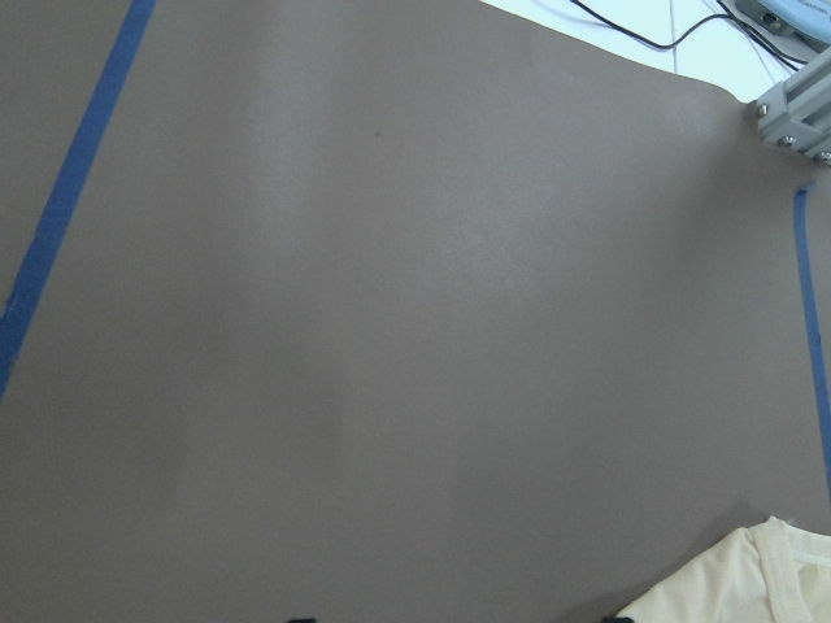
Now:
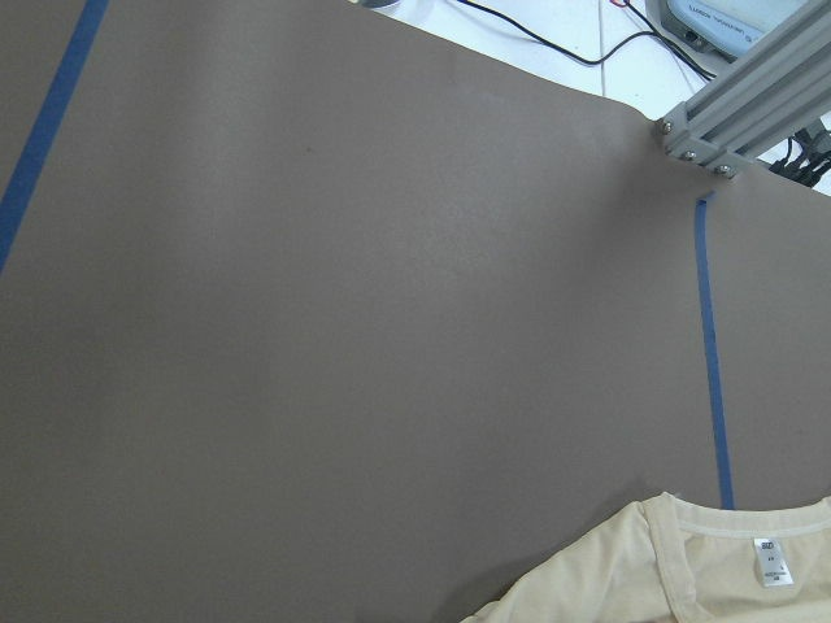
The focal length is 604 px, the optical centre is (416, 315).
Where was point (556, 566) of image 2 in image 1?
[657, 601]
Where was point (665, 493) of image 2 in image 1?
[774, 519]
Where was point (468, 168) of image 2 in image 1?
[547, 154]
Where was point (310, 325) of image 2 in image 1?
[382, 325]
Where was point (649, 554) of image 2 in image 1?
[760, 588]
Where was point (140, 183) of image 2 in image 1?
[200, 170]
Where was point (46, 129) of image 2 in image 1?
[100, 111]
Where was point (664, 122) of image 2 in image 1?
[758, 105]
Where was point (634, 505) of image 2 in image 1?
[741, 532]
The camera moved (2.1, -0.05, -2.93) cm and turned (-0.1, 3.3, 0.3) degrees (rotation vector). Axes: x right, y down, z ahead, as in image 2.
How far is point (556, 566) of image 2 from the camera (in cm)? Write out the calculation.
In image 1: (657, 601)
Lens distortion: small
Without the rotation = (657, 601) rotated by (0.1, -3.3, -0.3) degrees = (619, 593)
Disparity in x = 619 - 556 = 63 px
Pixels from centre = 619 - 416 = 203 px
Depth = (focal length * move right - pixels from centre * move ahead) / disparity = (604 * 2.1 - 203 * (-2.93)) / 63 = (1268.4 - (-594.79)) / 63 = 1863.19 / 63 = 29.6 cm
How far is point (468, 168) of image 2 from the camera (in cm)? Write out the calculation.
In image 1: (547, 154)
Lens distortion: small
Without the rotation = (547, 154) rotated by (0.1, -3.3, -0.3) degrees = (510, 154)
Disparity in x = 510 - 468 = 42 px
Pixels from centre = 510 - 416 = 94 px
Depth = (focal length * move right - pixels from centre * move ahead) / disparity = (604 * 2.1 - 94 * (-2.93)) / 42 = (1268.4 - (-275.42)) / 42 = 1543.82 / 42 = 36.8 cm
